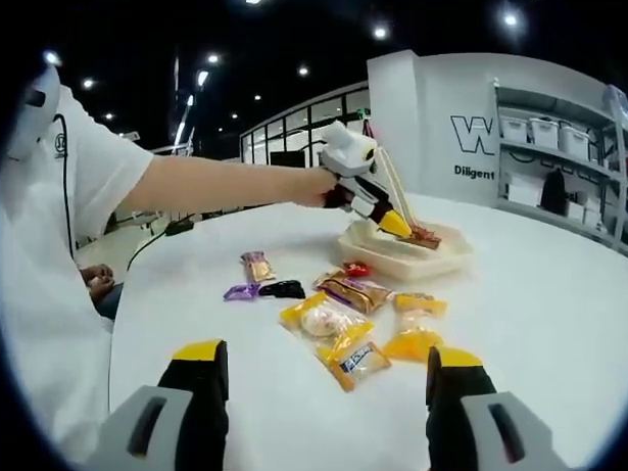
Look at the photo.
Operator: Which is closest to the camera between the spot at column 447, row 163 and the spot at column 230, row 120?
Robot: the spot at column 447, row 163
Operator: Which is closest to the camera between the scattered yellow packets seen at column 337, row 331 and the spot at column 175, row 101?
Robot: the scattered yellow packets seen at column 337, row 331
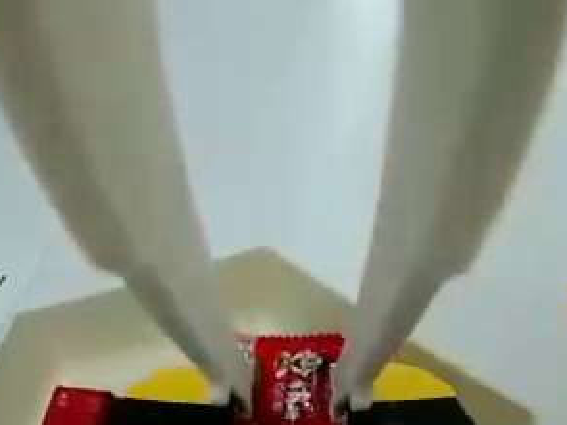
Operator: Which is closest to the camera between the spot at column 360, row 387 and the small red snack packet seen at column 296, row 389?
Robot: the spot at column 360, row 387
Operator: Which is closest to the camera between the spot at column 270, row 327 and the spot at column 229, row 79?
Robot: the spot at column 270, row 327
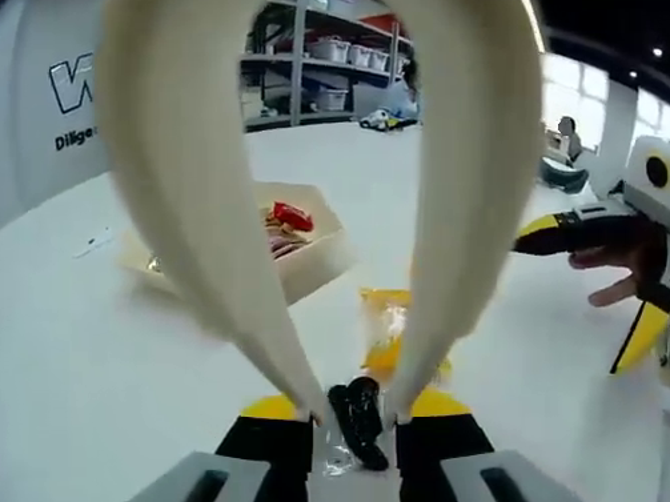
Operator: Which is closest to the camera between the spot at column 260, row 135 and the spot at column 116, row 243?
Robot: the spot at column 116, row 243
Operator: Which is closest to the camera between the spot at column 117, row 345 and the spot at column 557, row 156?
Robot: the spot at column 117, row 345
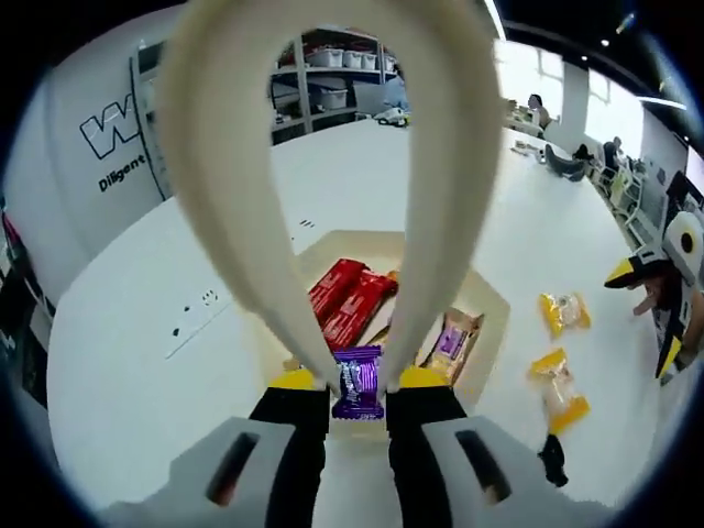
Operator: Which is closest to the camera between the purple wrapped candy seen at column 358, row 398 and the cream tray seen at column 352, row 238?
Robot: the purple wrapped candy
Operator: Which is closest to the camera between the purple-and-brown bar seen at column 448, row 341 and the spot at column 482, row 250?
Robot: the purple-and-brown bar seen at column 448, row 341
